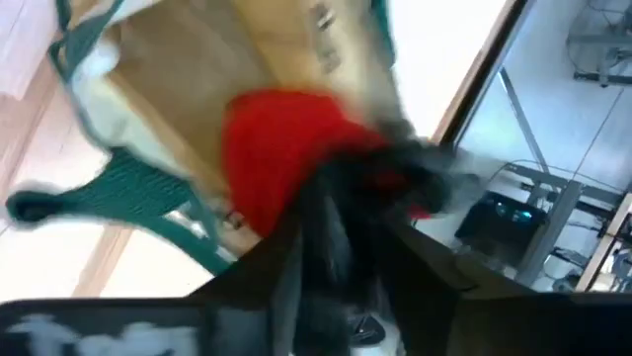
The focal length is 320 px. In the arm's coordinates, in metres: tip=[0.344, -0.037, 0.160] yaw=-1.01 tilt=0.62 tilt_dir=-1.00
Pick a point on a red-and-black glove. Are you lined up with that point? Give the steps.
Red-and-black glove: pixel (281, 148)
Where the gripper would land if lowered straight down: (345, 229)
Error right in the picture ≈ -0.007 m
Error up in the picture ≈ 0.023 m
Picture right, in the arm's axes = (cos(yaw), sin(yaw)) = (cos(-1.01), sin(-1.01)) = (0.532, -0.847)
Picture up, in the arm's axes = (-sin(yaw), cos(yaw)) = (0.847, 0.532)
Move = error right × picture right + error up × picture up = -0.007 × (0.532, -0.847) + 0.023 × (0.847, 0.532) = (0.016, 0.018) m
New position = tip + move = (0.344, -0.037) + (0.016, 0.018) = (0.360, -0.019) m
Length of the move = √(0.016² + 0.018²) = 0.024 m
Lined up (within 0.02 m)? 0.024 ≥ 0.02, so no
